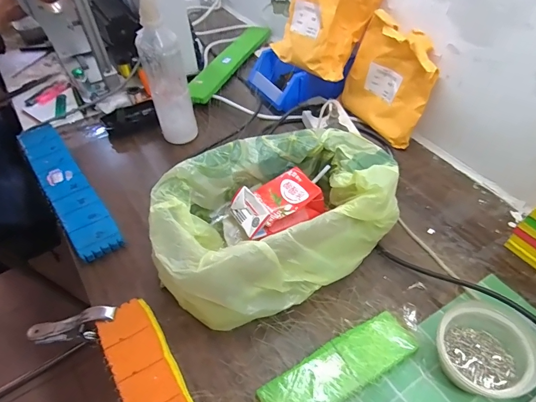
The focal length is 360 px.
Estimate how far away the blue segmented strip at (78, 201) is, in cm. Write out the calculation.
Edges: (36, 126), (104, 255)
True size ≈ 23.9 cm
Apparent size = √((104 − 36)² + (255 − 126)²) = 146 px
Distance = focal length × true size / apparent size = 360 × 23.9 / 146 = 58.9 cm
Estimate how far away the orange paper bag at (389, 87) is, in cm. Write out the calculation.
Edges: (418, 30), (374, 130)
True size ≈ 18.9 cm
Apparent size = √((418 − 374)² + (130 − 30)²) = 109 px
Distance = focal length × true size / apparent size = 360 × 18.9 / 109 = 62.4 cm
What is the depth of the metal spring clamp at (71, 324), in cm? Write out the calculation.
Edges: (27, 338), (116, 309)
True size ≈ 11.4 cm
Apparent size = √((116 − 27)² + (338 − 309)²) = 94 px
Distance = focal length × true size / apparent size = 360 × 11.4 / 94 = 43.7 cm
